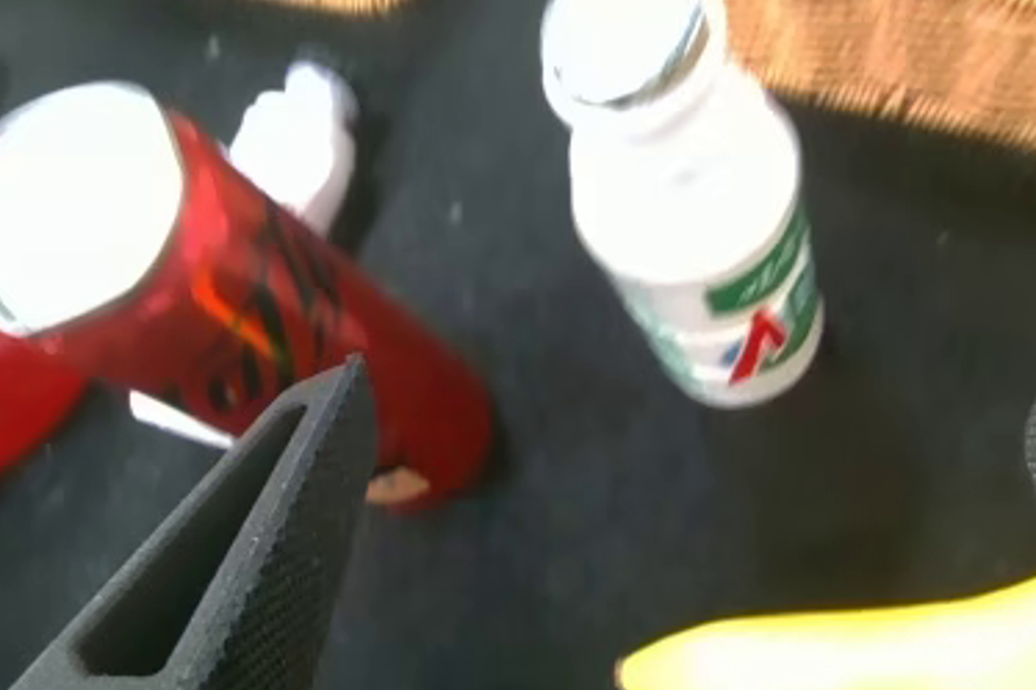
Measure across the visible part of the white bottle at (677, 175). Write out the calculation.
Real size ~ 5.0 cm
Endpoints: (573, 200), (797, 147)
Size in pixels = sqrt((797 - 573)**2 + (200 - 147)**2) = 230 px
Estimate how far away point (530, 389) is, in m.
0.30
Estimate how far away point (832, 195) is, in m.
0.29
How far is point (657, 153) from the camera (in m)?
0.17
